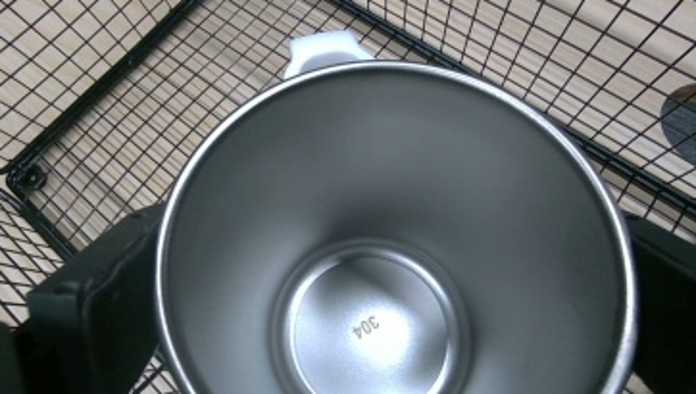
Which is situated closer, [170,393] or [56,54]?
[170,393]

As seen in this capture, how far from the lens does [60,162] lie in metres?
0.23

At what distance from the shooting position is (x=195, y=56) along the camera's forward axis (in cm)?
24.7

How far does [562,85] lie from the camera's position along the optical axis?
8.65 inches

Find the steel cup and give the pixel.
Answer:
(395, 248)

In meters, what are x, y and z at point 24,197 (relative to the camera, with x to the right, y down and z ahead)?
(-0.178, 0.000, 0.224)

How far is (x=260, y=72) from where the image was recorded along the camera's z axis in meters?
0.24

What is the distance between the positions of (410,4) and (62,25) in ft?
0.72

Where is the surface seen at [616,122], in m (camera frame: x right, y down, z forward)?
(0.136, -0.038, 0.213)

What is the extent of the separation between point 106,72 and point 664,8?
12.72 inches

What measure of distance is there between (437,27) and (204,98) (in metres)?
0.14

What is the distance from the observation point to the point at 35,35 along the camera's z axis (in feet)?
0.86

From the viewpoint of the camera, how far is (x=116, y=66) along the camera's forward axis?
247 mm

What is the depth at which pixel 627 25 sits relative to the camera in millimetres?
228

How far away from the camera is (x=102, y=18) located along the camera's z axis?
26.1cm

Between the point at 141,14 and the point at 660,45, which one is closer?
the point at 660,45

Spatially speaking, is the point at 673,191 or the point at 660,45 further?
the point at 660,45

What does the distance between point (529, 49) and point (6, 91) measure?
0.31 m
